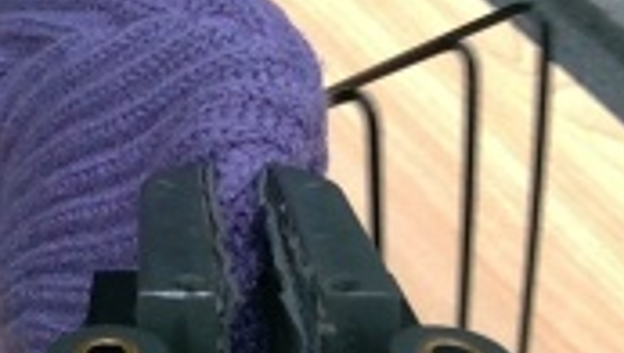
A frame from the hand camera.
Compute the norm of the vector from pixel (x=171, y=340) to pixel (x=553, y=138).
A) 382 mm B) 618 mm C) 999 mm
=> A
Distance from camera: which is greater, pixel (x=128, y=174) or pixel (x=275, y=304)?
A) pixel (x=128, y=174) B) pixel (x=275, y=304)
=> A
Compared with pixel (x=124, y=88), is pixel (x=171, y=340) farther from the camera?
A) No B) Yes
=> A
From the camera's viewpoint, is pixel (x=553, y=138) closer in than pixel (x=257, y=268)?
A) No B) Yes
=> A
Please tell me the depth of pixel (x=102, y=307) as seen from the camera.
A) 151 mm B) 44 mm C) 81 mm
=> C
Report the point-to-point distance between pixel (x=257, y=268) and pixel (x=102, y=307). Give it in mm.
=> 23 mm
